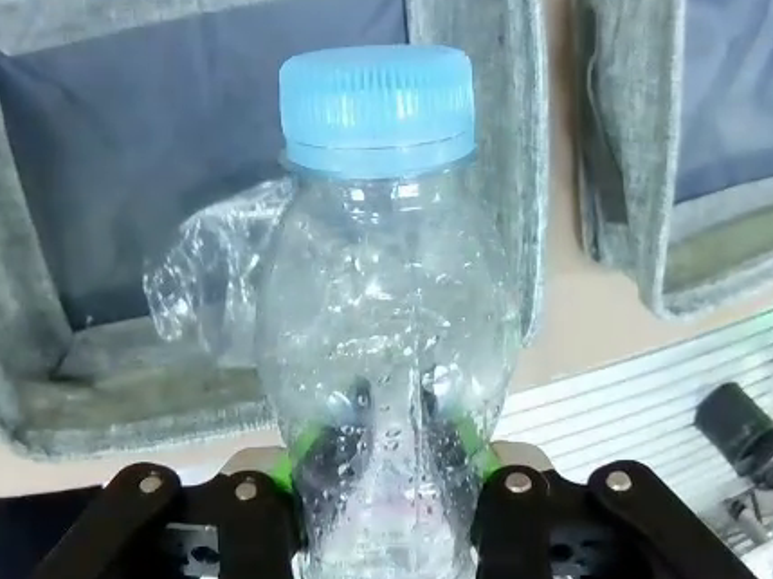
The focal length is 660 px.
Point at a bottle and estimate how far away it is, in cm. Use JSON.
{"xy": [388, 300], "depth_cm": 10.1}
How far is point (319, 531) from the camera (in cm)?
11.2
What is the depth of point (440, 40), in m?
0.319
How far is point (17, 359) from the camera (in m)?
0.327
